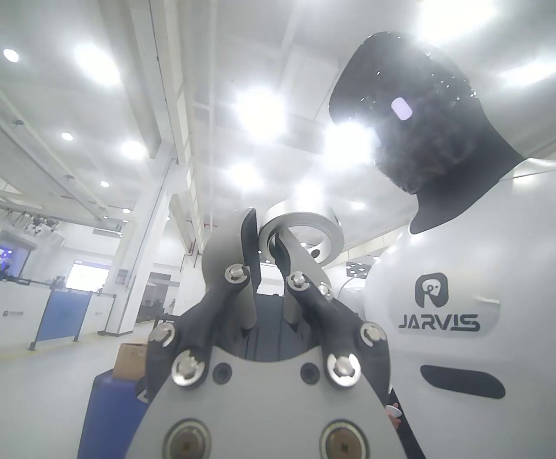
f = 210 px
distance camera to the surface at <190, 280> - 676 cm
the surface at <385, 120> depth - 28 cm
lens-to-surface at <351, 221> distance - 655 cm
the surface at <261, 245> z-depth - 13 cm
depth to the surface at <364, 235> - 708 cm
